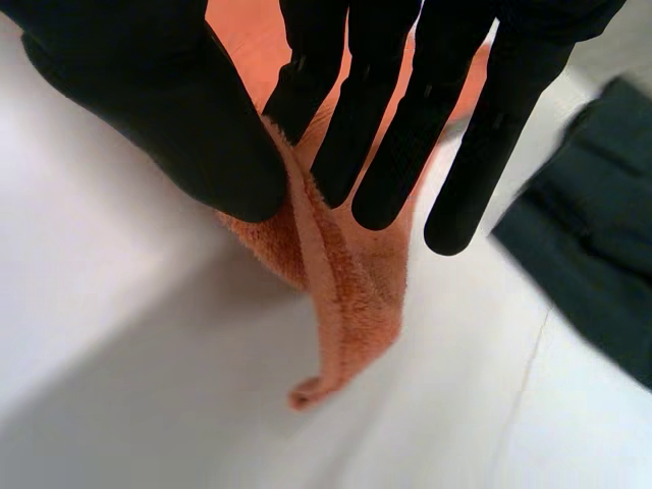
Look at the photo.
What's farther from the viewpoint: the spot at 637,344 or the spot at 312,413? Answer: the spot at 637,344
How far back from the spot at 351,394 is the spot at 555,224 along the optical axis? Roughly is fine. Say it as you would aloud. Answer: eighty-eight millimetres
Camera distance of the spot at 586,253? Roughly is fine. Say it as you would aloud. Answer: two hundred seventy-three millimetres
distance camera the spot at 564,193
Roughly is fine. Say it as you would aloud. Answer: two hundred seventy-seven millimetres
Judge whether the spot at 621,188 lies more than 200 millimetres away from the camera. (Y/N) Answer: Y
